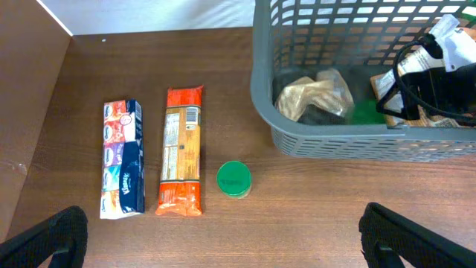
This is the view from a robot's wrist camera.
In this image, the orange snack bag at (179, 190) sits on the gripper's left.
Along the gripper's pointing direction, the orange snack bag at (179, 190) lies ahead of the fingertips by 337 mm.
In the gripper's forward direction, the gap from the tips to the green-lidded jar at (233, 176) measures 308 mm.
Lining my fingers up with the green-lidded jar at (233, 176) takes a sideways move of 9 mm to the left.
